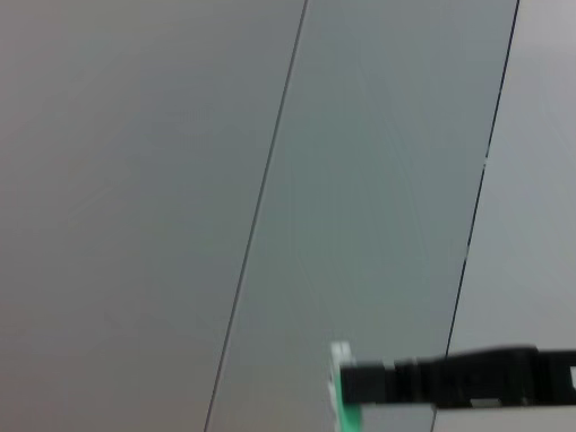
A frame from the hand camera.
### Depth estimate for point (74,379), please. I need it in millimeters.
about 401 millimeters

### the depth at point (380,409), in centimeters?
about 68.5 centimeters

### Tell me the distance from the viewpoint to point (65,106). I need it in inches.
about 15.1 inches

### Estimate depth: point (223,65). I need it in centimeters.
about 47.8 centimeters

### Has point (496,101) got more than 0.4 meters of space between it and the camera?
yes

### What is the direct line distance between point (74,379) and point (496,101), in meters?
about 0.628 meters

